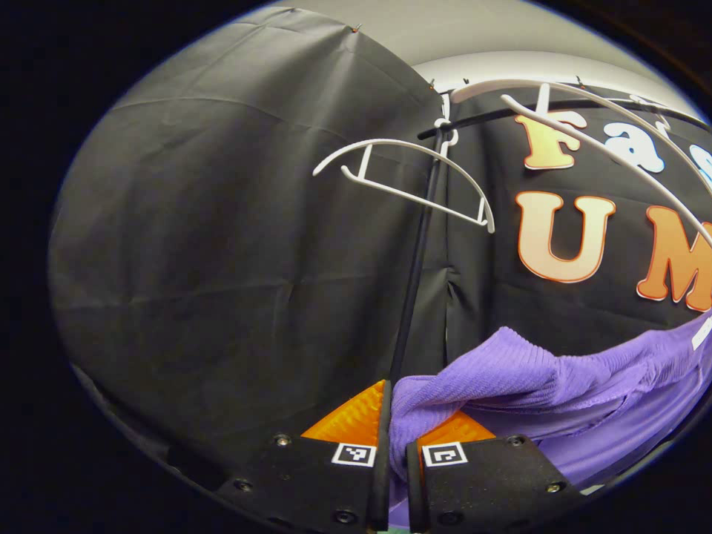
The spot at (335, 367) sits 0.50 metres from the camera.
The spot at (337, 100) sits 0.44 metres from the camera.
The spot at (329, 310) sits 0.49 metres from the camera.
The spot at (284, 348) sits 0.43 metres from the camera.
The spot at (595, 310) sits 0.40 metres from the camera.
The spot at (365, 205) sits 0.54 metres from the camera.
